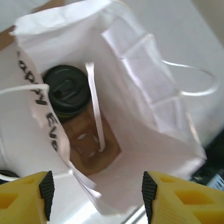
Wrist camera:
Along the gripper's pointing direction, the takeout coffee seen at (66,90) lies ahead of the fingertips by 21.7 cm.
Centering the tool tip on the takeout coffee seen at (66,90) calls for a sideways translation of 4.8 cm left.
